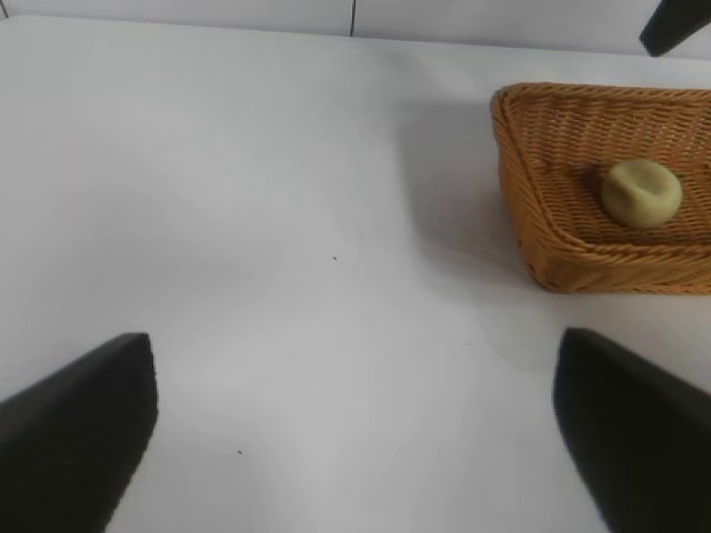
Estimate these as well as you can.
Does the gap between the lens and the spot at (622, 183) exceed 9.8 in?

yes

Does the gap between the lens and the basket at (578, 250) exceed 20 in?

no

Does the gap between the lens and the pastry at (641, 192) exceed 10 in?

yes

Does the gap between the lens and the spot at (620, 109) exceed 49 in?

no

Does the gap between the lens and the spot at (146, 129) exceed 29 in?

no

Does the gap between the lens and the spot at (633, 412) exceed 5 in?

no

